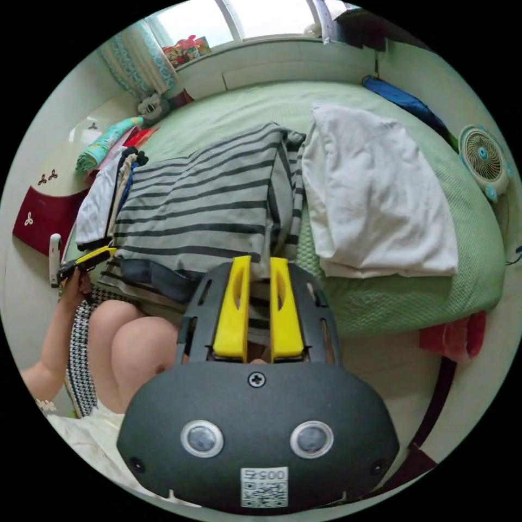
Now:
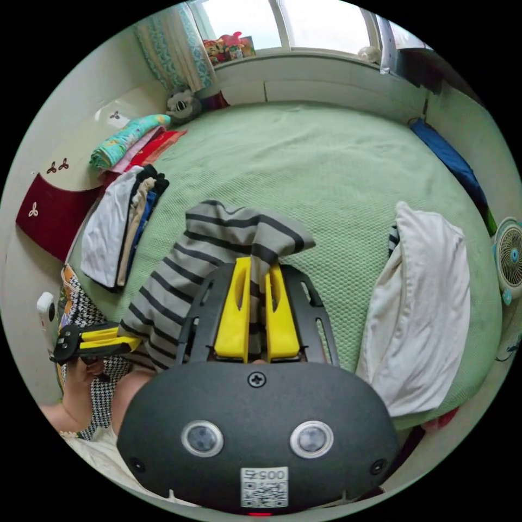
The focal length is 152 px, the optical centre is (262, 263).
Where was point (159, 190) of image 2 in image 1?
[140, 163]
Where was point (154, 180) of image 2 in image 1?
[136, 156]
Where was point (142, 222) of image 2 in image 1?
[128, 184]
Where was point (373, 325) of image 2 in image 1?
[307, 165]
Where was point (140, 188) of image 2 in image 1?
[126, 161]
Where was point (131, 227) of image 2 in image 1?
[119, 190]
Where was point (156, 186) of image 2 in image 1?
[138, 159]
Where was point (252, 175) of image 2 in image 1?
[212, 131]
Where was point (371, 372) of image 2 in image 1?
[320, 195]
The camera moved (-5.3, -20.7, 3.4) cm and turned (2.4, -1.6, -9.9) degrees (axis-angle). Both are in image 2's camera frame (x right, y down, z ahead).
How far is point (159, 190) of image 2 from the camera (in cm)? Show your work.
Same point in image 1: (140, 163)
Lens distortion: too large to triangulate
Depth by eye ≈ 38.2 cm
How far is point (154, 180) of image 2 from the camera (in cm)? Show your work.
Same point in image 1: (136, 156)
Lens distortion: too large to triangulate
Depth by eye ≈ 36.0 cm
